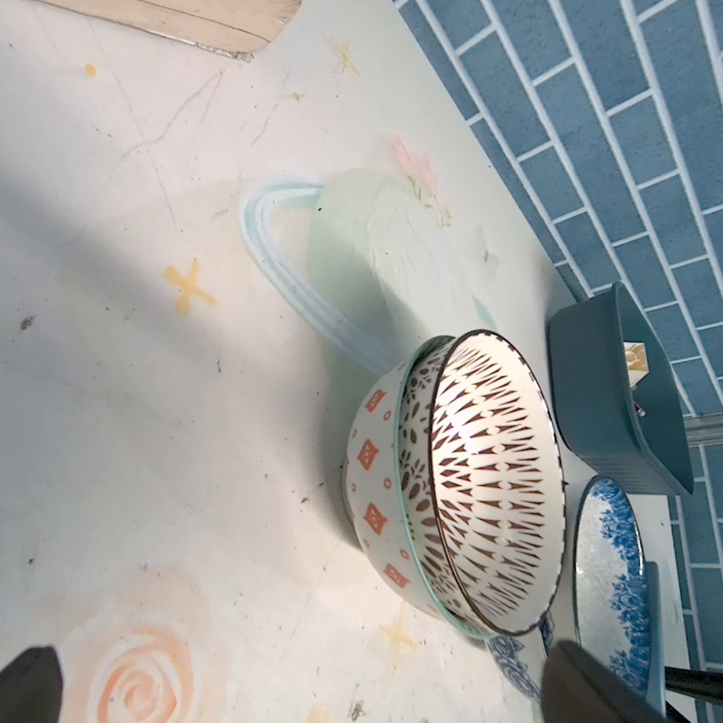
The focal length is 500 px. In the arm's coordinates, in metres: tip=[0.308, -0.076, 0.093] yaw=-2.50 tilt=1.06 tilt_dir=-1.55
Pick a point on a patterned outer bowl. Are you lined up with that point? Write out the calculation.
Patterned outer bowl: pixel (495, 459)
Spot straight below the gripper: (97, 614)
Error right in the picture ≈ 0.177 m
Error up in the picture ≈ 0.056 m
Picture right, in the arm's axes = (cos(yaw), sin(yaw)) = (cos(-2.50), sin(-2.50)) = (-0.801, -0.598)
Picture up, in the arm's axes = (-sin(yaw), cos(yaw)) = (0.598, -0.801)
Move = error right × picture right + error up × picture up = 0.177 × (-0.801, -0.598) + 0.056 × (0.598, -0.801) = (-0.108, -0.151) m
Goal = tip + move = (0.308, -0.076) + (-0.108, -0.151) = (0.200, -0.227) m
Distance to move = √((-0.108)² + (-0.151)²) = 0.186 m
Lined up (within 0.02 m)? 0.186 ≥ 0.02, so no
